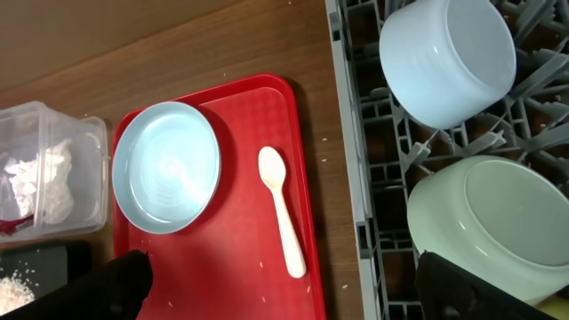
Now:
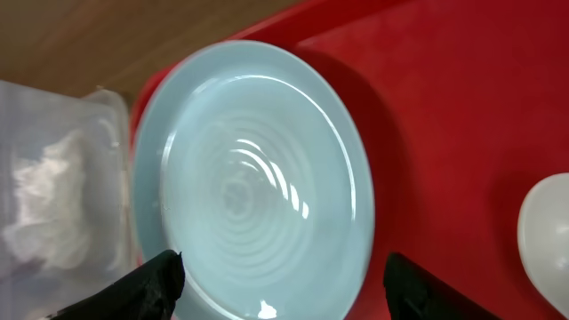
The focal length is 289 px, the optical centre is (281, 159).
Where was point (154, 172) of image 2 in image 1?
[125, 159]
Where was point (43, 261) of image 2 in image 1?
[45, 213]
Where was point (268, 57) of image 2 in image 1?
[186, 109]
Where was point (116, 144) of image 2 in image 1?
[99, 146]
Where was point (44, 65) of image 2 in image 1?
[33, 97]
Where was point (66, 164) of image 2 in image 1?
[62, 158]
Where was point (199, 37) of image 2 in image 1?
[154, 96]
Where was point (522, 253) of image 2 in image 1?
[259, 172]
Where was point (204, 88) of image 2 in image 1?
[156, 119]
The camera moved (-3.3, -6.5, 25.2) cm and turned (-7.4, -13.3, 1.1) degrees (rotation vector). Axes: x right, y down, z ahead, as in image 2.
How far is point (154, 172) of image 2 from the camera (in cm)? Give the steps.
Same point in image 1: (125, 159)
Lens distortion: small
Without the rotation = (125, 159) rotated by (7.4, 13.3, -1.1) degrees = (202, 125)
Disparity in x = 202 − 154 = 48 px
Pixels from centre = 202 − 281 = -79 px
Depth = (focal length × move right − pixels from centre × move ahead) / disparity = (289 × (-3.3) − (-79) × 25.2) / 48 = (-953.7 − (-1990.8)) / 48 = 1037.1 / 48 = 21.6 cm
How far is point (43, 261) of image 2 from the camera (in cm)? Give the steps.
Same point in image 1: (45, 213)
Lens distortion: small
Without the rotation = (45, 213) rotated by (7.4, 13.3, -1.1) degrees = (143, 173)
Disparity in x = 143 − 43 = 100 px
Pixels from centre = 143 − 281 = -138 px
Depth = (focal length × move right − pixels from centre × move ahead) / disparity = (289 × (-3.3) − (-138) × 25.2) / 100 = (-953.7 − (-3477.6)) / 100 = 2523.9 / 100 = 25.2 cm
